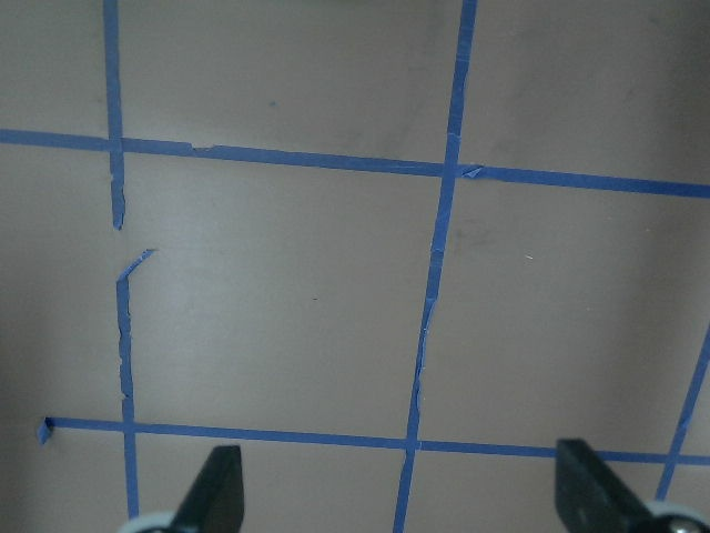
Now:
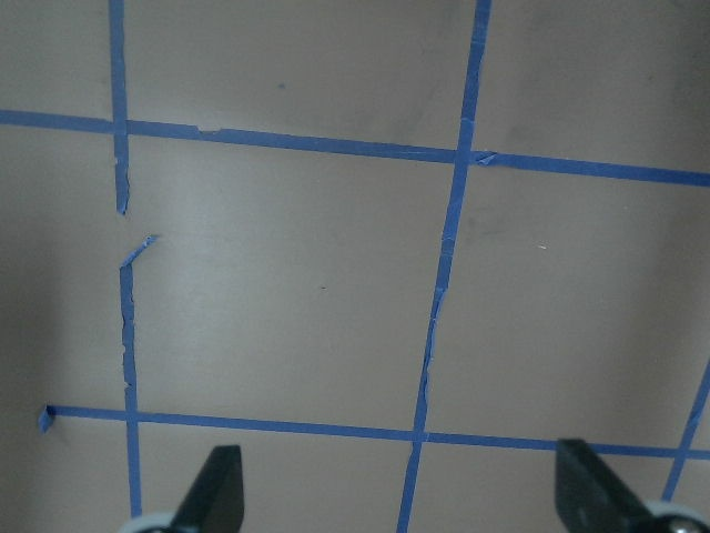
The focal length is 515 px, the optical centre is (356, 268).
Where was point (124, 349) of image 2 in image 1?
[121, 361]
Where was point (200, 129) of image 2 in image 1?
[193, 146]
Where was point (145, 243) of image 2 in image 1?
[141, 257]
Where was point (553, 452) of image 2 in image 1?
[545, 458]
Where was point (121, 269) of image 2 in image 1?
[118, 283]
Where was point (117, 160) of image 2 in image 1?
[112, 177]
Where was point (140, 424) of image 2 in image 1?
[137, 435]
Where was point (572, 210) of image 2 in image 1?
[558, 221]
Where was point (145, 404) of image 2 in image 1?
[142, 415]
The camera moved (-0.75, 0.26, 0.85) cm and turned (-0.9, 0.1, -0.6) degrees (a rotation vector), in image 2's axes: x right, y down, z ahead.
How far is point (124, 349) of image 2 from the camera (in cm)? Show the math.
Match in image 1: (121, 361)
Lens distortion: small
Corrected for the turn = (121, 361) rotated by (0.9, -0.1, 0.6) degrees = (120, 350)
Disparity in x = 120 - 124 = -4 px, too small to triangulate
Depth ~ 41.4 cm
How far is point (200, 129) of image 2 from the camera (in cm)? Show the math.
Match in image 1: (193, 146)
Lens distortion: small
Corrected for the turn = (193, 146) rotated by (0.9, -0.1, 0.6) degrees = (193, 136)
Disparity in x = 193 - 200 = -7 px, too small to triangulate
Depth ~ 36.2 cm
